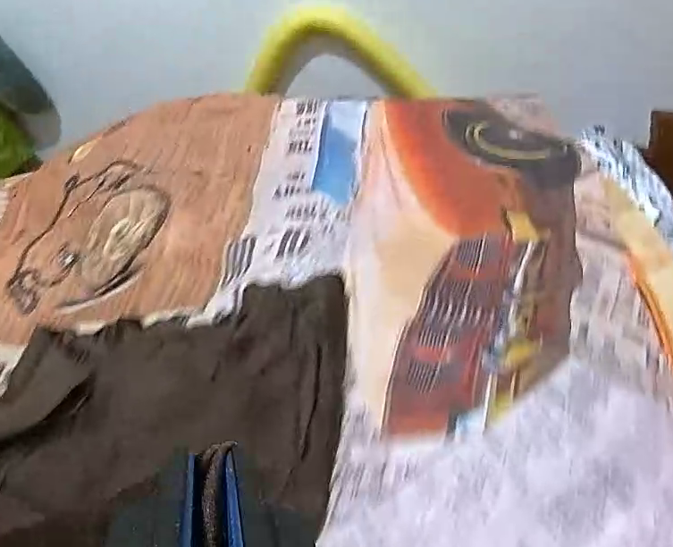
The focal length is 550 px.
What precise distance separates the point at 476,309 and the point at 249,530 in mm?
279

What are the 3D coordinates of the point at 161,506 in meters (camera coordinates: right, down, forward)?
(-0.030, 0.042, 0.089)

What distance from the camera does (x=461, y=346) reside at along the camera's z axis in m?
0.30

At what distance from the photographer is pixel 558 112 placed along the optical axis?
132.7cm

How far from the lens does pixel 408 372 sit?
0.967ft

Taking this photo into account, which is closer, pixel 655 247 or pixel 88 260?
pixel 655 247

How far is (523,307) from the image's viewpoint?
396mm

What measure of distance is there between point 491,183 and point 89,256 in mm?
439

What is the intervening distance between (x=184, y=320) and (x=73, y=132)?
57.50 inches

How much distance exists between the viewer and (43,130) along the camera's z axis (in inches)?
63.10

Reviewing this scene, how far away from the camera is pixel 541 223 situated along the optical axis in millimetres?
471

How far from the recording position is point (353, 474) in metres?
0.26

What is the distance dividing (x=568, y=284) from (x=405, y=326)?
0.17m

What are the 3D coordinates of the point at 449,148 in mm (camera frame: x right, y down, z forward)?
(121, -129, 560)

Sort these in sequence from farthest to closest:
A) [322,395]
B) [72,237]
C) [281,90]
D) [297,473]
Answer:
1. [281,90]
2. [72,237]
3. [322,395]
4. [297,473]

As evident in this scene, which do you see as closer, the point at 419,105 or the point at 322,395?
the point at 322,395

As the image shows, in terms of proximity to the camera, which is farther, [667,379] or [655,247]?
[655,247]

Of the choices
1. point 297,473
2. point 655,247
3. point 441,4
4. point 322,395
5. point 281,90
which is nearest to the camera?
point 297,473

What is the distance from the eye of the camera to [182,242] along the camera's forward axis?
0.53 metres

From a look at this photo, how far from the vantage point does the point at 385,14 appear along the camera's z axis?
1.26 metres

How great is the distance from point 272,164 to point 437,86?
0.90 metres

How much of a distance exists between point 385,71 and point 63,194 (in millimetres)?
928

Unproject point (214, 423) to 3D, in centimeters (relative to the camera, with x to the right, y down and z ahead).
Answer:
(-6.6, 8.2, 28.9)
